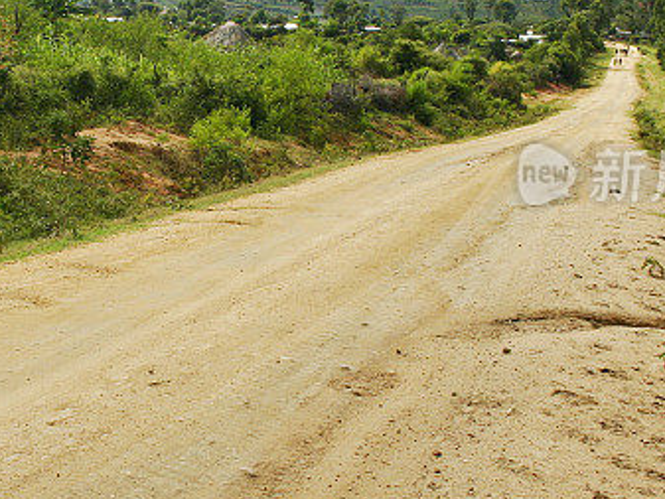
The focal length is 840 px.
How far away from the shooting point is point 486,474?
5737 millimetres

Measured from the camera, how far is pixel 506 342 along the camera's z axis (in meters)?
8.19

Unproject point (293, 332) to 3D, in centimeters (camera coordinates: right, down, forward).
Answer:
(-39, 76, 794)

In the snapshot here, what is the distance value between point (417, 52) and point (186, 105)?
76.7ft

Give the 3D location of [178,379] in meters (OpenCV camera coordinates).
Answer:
(-1.22, 1.03, 6.64)

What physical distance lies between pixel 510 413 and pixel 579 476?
89cm

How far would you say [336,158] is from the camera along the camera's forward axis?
22864 millimetres

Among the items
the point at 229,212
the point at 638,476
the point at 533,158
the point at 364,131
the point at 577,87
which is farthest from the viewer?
the point at 577,87

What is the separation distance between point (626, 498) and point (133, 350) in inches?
150

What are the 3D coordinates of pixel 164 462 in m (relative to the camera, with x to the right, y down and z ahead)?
(-1.08, 1.35, 5.39)

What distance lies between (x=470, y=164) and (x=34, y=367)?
15257 millimetres

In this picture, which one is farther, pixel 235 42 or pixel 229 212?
pixel 235 42

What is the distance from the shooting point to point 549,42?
68938 millimetres

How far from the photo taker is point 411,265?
1066 cm

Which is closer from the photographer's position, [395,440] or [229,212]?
[395,440]

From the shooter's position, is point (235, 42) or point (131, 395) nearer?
point (131, 395)

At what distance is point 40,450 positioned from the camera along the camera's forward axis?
5280 mm

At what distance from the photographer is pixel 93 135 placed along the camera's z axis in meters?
17.8

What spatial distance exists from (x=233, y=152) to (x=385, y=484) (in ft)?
46.8

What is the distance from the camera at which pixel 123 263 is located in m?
10.1

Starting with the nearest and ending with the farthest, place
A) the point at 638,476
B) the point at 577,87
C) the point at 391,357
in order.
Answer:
the point at 638,476 < the point at 391,357 < the point at 577,87

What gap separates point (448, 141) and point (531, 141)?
4207 millimetres

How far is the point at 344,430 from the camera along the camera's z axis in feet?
20.3
